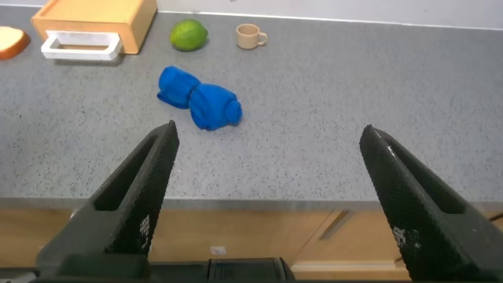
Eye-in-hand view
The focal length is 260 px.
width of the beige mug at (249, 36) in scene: 7.2 centimeters
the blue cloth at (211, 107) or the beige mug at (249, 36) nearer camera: the blue cloth
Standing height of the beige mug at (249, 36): 3.7 centimeters
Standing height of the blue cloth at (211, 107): 5.2 centimeters
